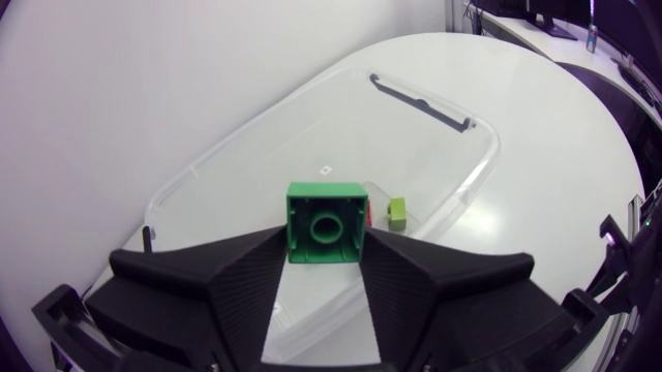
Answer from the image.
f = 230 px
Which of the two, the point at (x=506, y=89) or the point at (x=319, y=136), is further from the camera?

the point at (x=506, y=89)

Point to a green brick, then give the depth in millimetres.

(x=326, y=211), 99 millimeters

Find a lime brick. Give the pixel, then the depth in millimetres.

(x=398, y=213), 273 millimeters

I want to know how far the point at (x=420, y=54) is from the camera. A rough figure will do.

about 584 millimeters

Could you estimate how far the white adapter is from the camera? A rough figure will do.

not in frame

